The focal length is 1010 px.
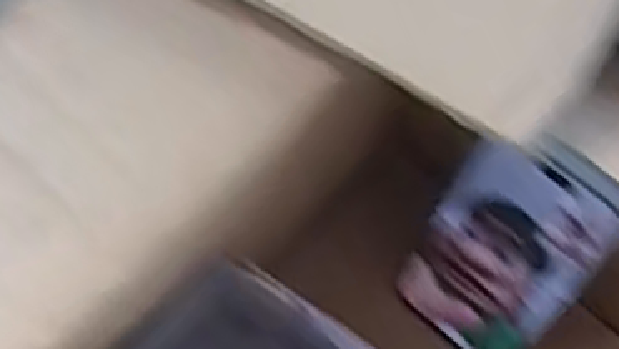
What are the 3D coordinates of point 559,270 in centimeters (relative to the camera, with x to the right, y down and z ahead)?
(11.0, 4.2, 43.6)

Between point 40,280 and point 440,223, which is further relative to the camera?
point 440,223

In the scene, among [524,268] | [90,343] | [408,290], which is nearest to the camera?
[90,343]

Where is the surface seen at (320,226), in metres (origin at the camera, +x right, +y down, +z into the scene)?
(0.006, 0.028, 0.537)

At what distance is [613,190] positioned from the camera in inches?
15.78

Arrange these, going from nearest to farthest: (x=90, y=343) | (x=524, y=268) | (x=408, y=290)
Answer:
(x=90, y=343) → (x=524, y=268) → (x=408, y=290)

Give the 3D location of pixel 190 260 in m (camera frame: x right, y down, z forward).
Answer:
(-0.049, 0.035, 0.419)

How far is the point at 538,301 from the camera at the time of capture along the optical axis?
0.457 meters

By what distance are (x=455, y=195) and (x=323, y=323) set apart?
0.271 feet

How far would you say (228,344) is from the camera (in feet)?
1.678

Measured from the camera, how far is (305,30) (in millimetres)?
427

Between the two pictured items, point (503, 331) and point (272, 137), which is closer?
point (272, 137)

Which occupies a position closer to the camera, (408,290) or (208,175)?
(208,175)

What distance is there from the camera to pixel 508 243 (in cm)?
44.9

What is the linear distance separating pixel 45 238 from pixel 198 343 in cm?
11.4

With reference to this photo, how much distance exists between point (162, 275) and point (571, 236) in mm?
171

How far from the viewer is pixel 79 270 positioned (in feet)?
1.347

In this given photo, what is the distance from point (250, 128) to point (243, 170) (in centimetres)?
1.7

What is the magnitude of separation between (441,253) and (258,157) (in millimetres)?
111

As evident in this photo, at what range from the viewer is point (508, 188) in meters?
0.427

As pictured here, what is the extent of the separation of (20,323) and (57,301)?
0.053ft

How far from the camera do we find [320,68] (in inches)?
16.55

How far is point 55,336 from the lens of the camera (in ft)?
1.328
